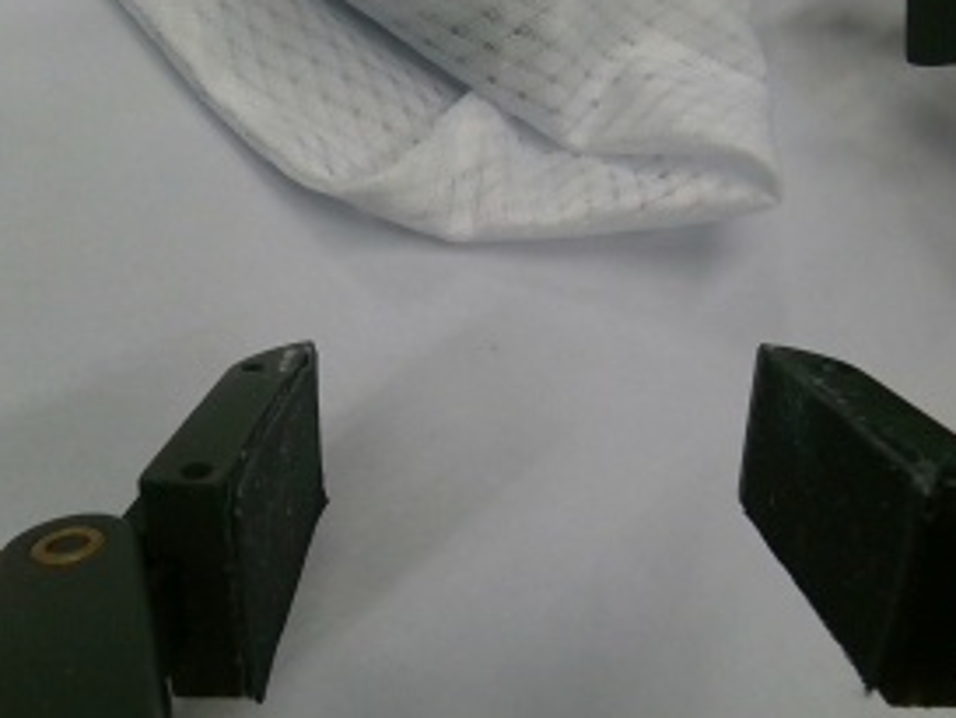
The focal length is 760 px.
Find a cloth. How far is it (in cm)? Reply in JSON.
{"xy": [488, 110], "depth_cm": 17.0}
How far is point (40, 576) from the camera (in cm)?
6.3
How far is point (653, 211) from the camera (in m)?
0.163
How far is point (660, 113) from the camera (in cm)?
16.5
